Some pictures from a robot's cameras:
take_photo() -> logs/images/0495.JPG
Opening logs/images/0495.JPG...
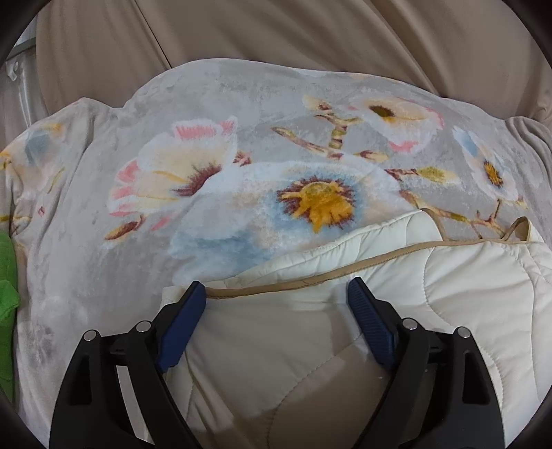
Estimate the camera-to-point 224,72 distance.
30.0 centimeters.
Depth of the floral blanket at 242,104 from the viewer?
28.1 centimeters.
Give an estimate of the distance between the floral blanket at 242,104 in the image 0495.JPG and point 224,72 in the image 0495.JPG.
10.1 centimeters.
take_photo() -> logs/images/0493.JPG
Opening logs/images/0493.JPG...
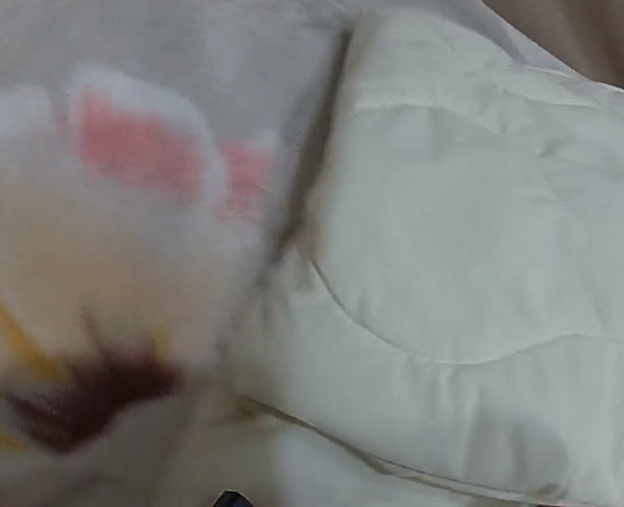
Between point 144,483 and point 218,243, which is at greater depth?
Point 218,243.
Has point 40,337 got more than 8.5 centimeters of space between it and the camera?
Yes.
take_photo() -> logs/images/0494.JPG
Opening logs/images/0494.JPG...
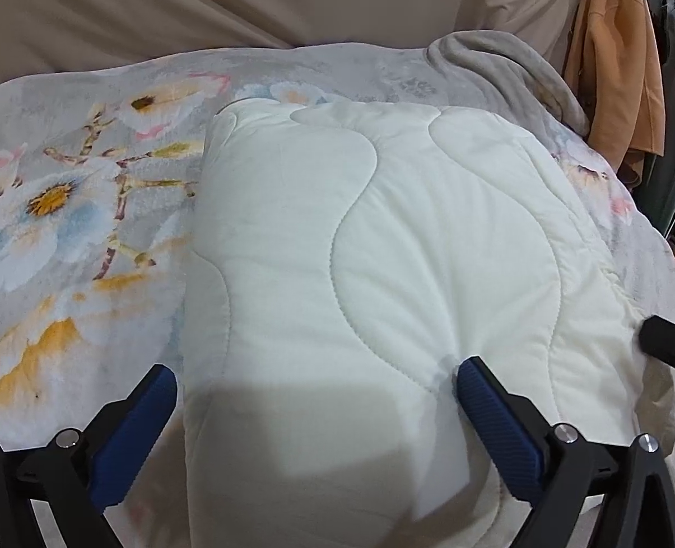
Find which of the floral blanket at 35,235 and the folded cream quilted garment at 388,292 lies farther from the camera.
The floral blanket.
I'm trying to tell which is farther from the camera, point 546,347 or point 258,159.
Point 258,159.
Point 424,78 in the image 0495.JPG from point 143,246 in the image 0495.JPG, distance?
57.3 centimeters.
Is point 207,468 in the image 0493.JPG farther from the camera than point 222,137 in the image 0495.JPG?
No.
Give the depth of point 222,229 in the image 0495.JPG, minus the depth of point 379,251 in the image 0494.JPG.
3.7 centimeters.
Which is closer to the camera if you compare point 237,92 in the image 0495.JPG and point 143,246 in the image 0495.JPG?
Point 143,246 in the image 0495.JPG.
